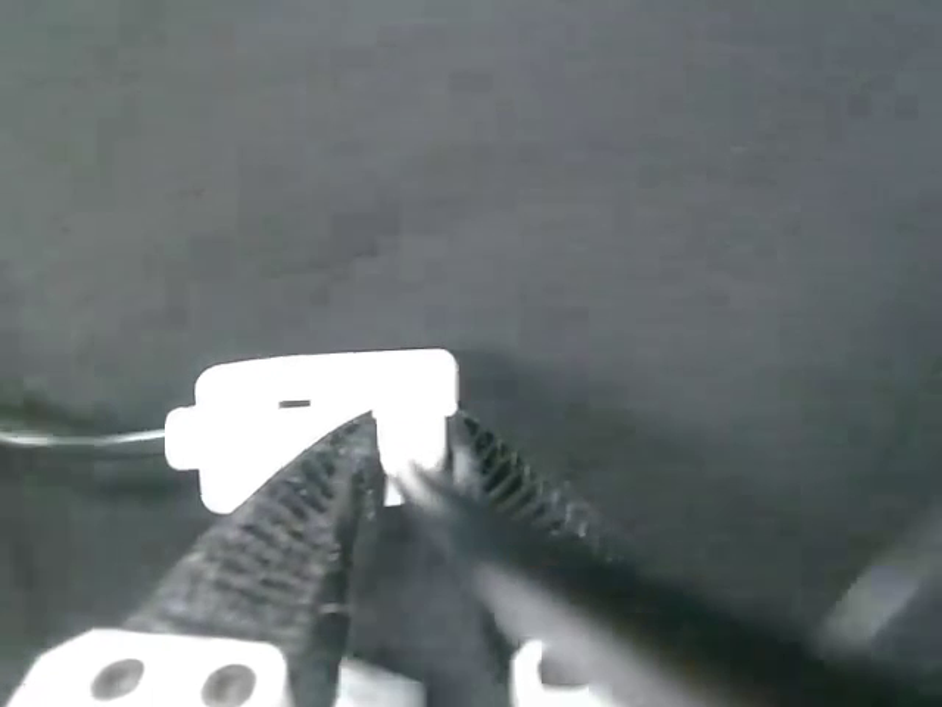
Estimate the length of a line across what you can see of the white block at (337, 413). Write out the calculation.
Actual size ≈ 5.9 cm
Edges: (165, 451), (458, 387)
Size in the image = sqrt((458 - 165)^2 + (451 - 387)^2) = 300 px
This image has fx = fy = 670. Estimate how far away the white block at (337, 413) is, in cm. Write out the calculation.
Distance from the camera = focal length * actual size / size in the image = 670 * 5.9 / 300 = 13.2 cm
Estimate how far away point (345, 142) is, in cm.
15.1
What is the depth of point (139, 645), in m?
0.07
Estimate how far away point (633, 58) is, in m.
0.15
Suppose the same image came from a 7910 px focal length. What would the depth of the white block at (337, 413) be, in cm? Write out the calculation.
Distance from the camera = focal length * actual size / size in the image = 7910 * 5.9 / 300 = 155.6 cm
